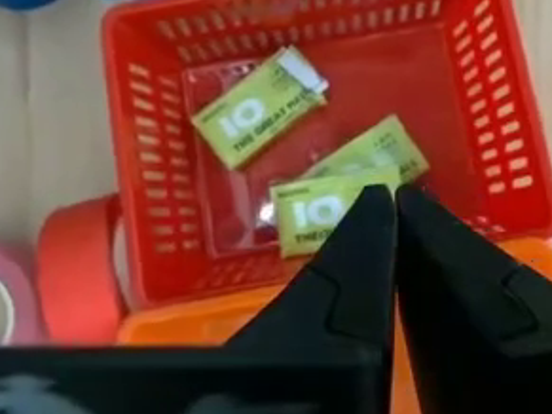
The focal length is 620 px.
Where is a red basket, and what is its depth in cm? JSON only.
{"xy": [397, 21], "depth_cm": 27.7}
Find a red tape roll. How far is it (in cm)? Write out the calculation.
Position in the image: (86, 310)
Edge pixels: (39, 276), (115, 270)
Size in pixels = √((115 - 39)² + (276 - 270)²) = 76 px
True size ≈ 2.8 cm
Distance = focal length · true size / size in pixels = 620 · 2.8 / 76 = 22.8 cm
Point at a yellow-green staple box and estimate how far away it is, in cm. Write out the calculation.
Position in the image: (276, 95)
Edge pixels: (211, 144), (313, 68)
Size in pixels = √((313 - 211)² + (144 - 68)²) = 127 px
True size ≈ 5.4 cm
Distance = focal length · true size / size in pixels = 620 · 5.4 / 127 = 26.4 cm
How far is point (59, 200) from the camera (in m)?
0.277
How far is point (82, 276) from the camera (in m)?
0.219
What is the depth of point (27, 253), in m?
0.268
